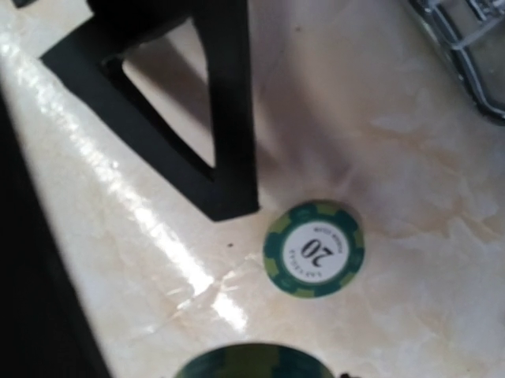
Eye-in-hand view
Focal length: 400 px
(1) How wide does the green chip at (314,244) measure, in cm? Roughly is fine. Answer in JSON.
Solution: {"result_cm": 4}
